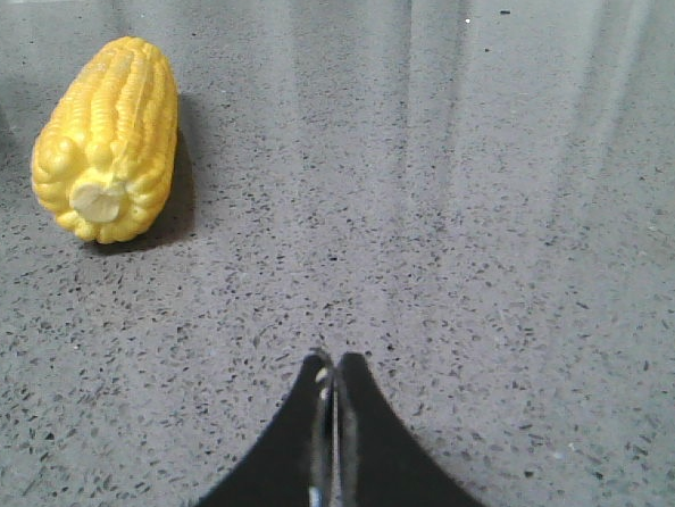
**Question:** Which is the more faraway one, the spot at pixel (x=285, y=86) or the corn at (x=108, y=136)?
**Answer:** spot at pixel (x=285, y=86)

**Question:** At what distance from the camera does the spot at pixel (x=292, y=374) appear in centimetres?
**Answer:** 17.2

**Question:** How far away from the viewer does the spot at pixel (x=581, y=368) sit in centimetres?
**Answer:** 17.3

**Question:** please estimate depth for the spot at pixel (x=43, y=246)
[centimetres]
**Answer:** 22.5

